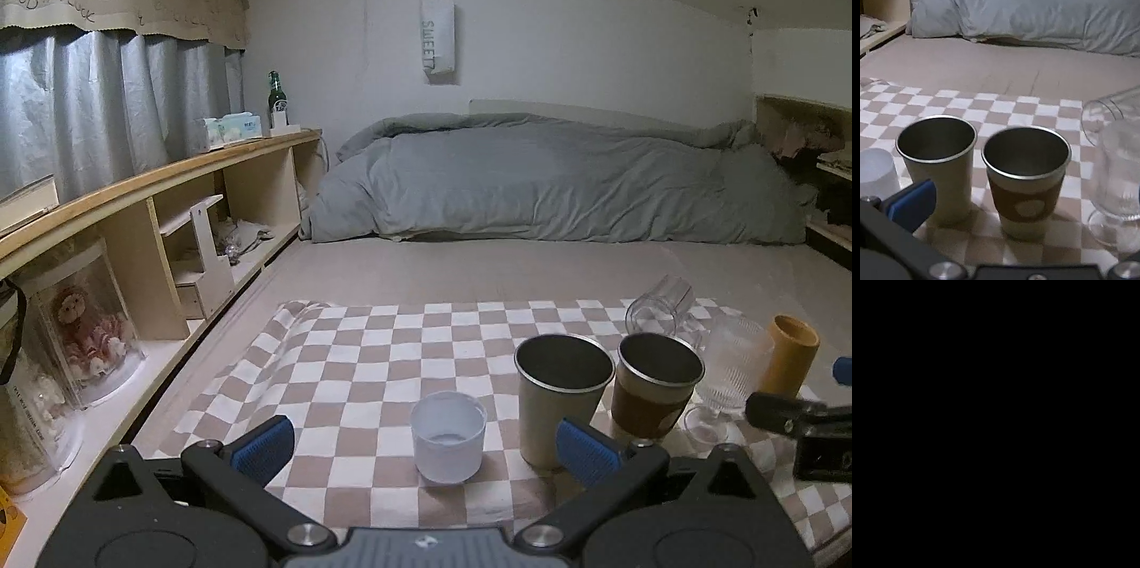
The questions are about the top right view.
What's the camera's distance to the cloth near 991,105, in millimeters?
Around 579 mm.
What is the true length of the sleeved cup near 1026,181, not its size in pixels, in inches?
I'd say 4.6 in.
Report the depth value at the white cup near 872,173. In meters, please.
That's 0.356 m.
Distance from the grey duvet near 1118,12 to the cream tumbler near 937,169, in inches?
About 39.4 in apart.
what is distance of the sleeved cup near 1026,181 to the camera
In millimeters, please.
It's 268 mm away.
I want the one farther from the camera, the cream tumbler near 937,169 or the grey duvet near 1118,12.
The grey duvet, by depth.
